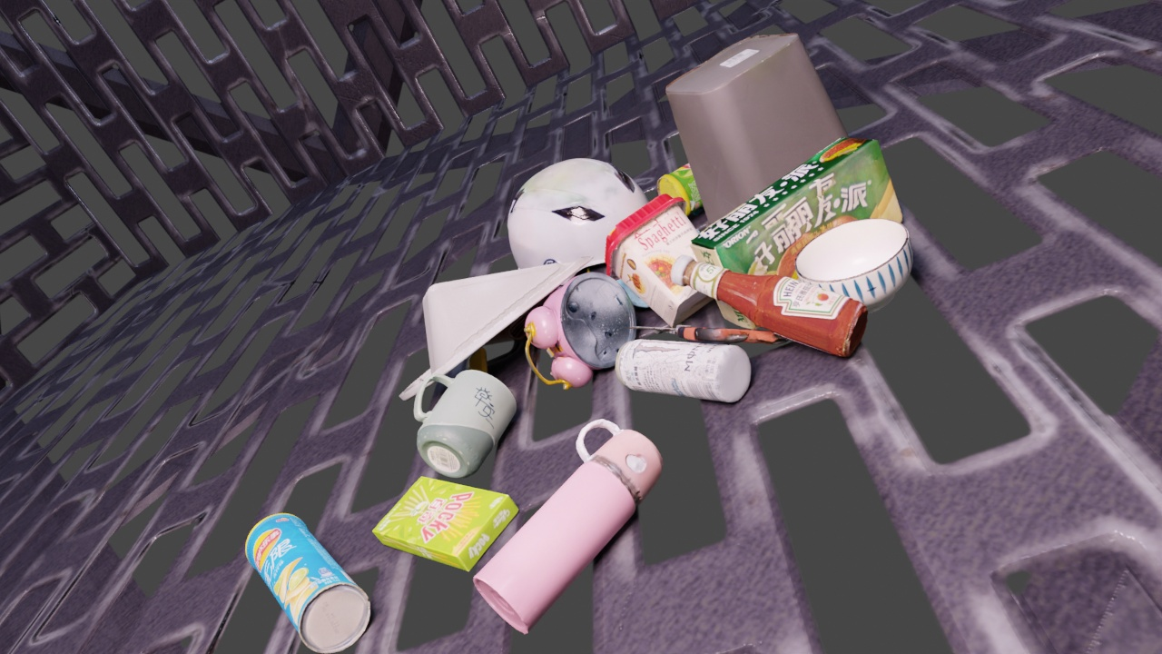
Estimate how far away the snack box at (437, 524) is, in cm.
88.2
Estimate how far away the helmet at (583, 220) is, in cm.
133.9
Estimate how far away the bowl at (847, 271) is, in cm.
87.2
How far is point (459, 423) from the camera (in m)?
0.926
